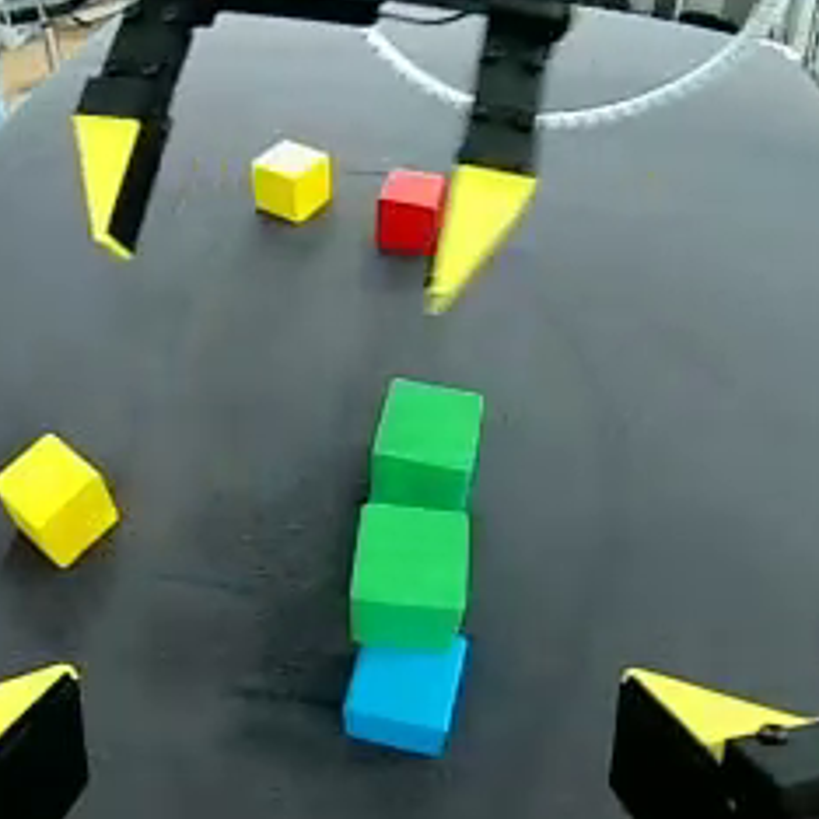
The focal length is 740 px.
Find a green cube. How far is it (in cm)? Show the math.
Location: (407, 572)
Endpoints: (409, 509), (409, 649)
Span in the image = 649 − 509 = 140 px
Actual span ≈ 3.9 cm
Depth = focal length × actual span ÷ span in the image = 740 × 3.9 ÷ 140 = 20.6 cm
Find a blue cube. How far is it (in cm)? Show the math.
Location: (400, 694)
Endpoints: (355, 675), (454, 700)
Span in the image = √((454 − 355)² + (700 − 675)²) = 102 px
Actual span ≈ 2.9 cm
Depth = focal length × actual span ÷ span in the image = 740 × 2.9 ÷ 102 = 21.0 cm
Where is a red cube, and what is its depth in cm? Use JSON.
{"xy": [407, 218], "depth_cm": 35.6}
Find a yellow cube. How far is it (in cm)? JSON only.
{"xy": [50, 491], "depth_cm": 24.7}
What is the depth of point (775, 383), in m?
0.313
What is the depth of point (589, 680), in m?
0.228
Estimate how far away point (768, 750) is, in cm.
6.9
